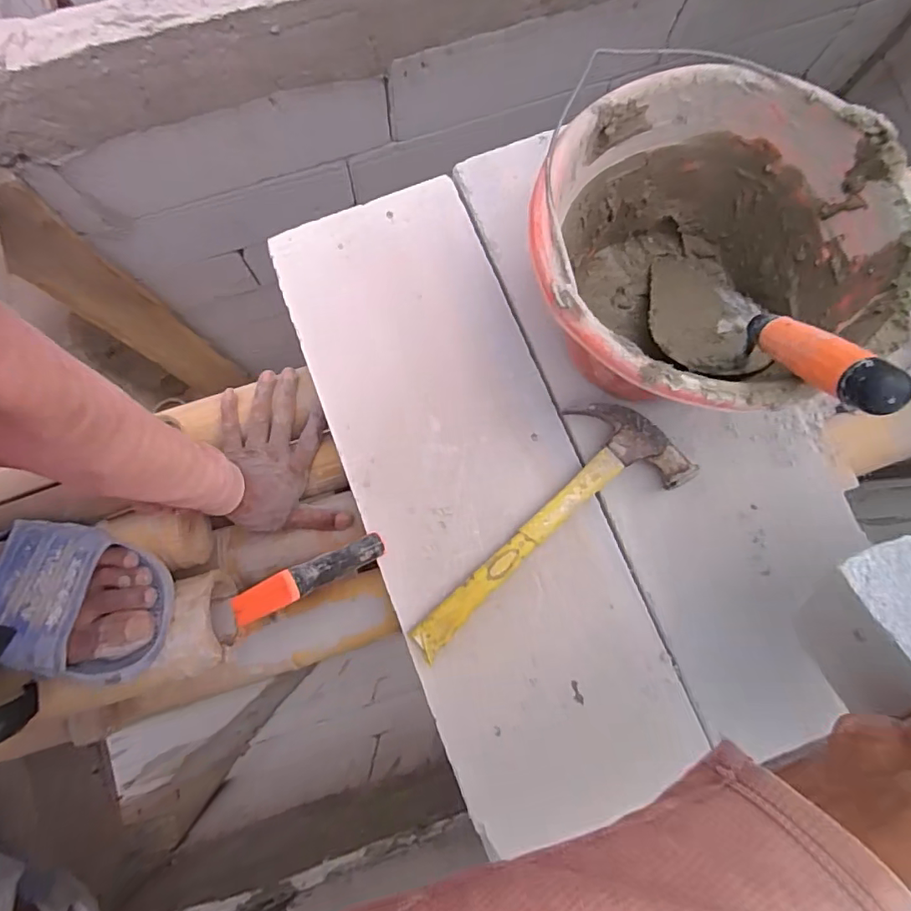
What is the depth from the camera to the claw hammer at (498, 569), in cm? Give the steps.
Edge pixels: (409, 636), (675, 445)
True span across the view: about 27.9 cm
Apparent span = sqrt((675 - 409)^2 + (636 - 445)^2) = 327 px
Focal length: about 540 px
Depth = focal length * true span / apparent span = 540 * 27.9 / 327 = 46.1 cm
